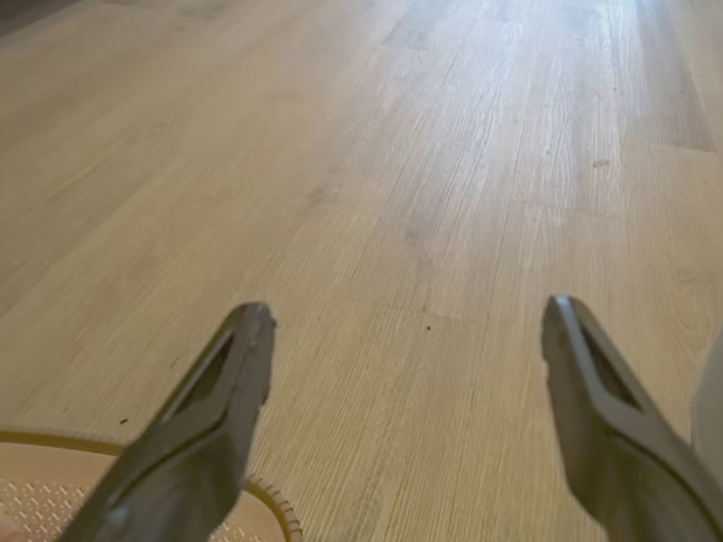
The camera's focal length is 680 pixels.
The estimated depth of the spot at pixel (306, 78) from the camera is 1.42 metres.
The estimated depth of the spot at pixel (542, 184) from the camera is 1.12 metres.
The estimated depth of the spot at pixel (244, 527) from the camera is 0.50 metres.
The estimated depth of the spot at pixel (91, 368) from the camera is 0.77 metres.
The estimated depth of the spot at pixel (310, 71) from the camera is 1.46 metres.
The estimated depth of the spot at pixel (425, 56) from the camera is 1.56 metres.
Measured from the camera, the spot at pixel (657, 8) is 1.97 metres away.
